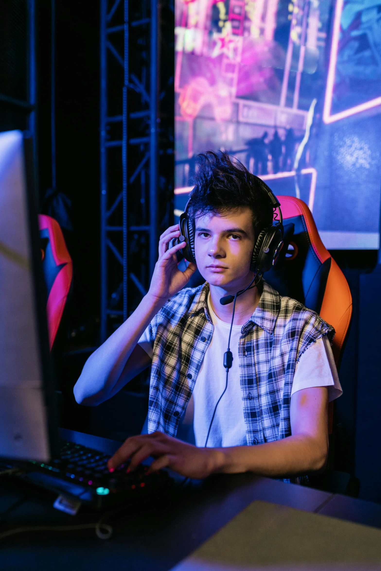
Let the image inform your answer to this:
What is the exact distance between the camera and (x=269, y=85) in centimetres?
257

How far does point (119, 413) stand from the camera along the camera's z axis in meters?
3.19

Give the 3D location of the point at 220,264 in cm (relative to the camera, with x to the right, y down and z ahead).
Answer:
(7, -5, 111)

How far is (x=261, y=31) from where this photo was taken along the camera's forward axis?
2.54 metres

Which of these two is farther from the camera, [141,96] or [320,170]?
[141,96]

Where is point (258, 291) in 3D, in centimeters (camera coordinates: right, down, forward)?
(19, 2, 129)

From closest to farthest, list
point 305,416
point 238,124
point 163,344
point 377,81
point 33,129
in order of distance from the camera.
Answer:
point 305,416 → point 163,344 → point 377,81 → point 238,124 → point 33,129

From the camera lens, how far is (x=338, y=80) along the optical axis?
7.50 feet

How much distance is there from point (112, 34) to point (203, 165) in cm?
270

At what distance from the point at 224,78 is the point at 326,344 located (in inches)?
83.6

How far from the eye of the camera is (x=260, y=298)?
125 cm

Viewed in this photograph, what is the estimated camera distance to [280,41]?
8.17ft

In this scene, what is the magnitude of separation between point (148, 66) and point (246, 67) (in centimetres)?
107

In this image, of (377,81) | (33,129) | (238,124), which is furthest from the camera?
(33,129)

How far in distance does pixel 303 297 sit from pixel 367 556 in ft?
2.78

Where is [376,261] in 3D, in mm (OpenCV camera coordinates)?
(927, -121, 2297)

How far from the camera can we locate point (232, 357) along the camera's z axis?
1176 millimetres

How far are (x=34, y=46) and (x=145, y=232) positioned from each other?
1.54m

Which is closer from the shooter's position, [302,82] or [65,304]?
[65,304]

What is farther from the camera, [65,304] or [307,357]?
[65,304]

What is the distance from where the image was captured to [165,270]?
1211 millimetres

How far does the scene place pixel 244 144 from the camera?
2682mm

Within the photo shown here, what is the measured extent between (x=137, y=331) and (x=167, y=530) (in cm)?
64
